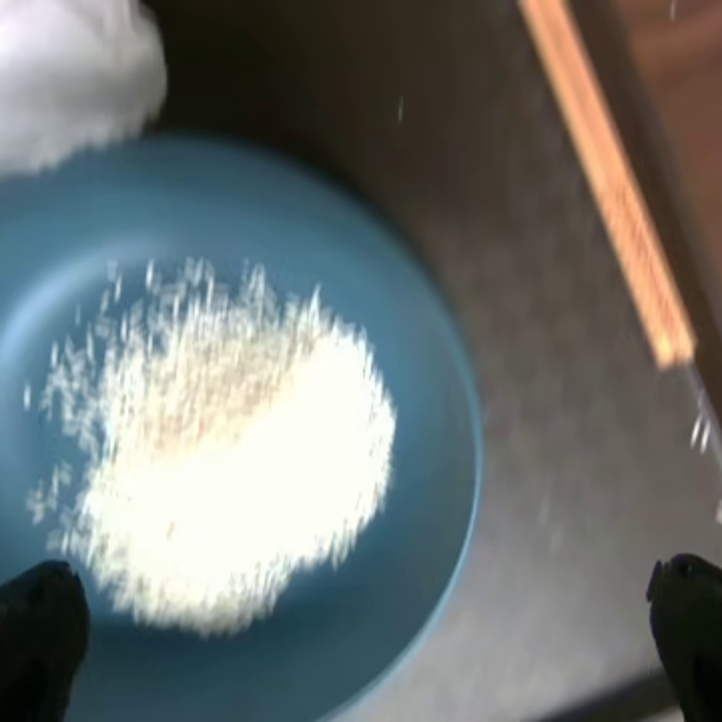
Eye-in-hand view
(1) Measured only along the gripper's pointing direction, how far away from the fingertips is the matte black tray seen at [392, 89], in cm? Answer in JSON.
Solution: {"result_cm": 19.7}
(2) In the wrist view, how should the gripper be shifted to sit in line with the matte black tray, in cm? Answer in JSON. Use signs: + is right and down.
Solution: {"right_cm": 1.1, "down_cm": -5.7}
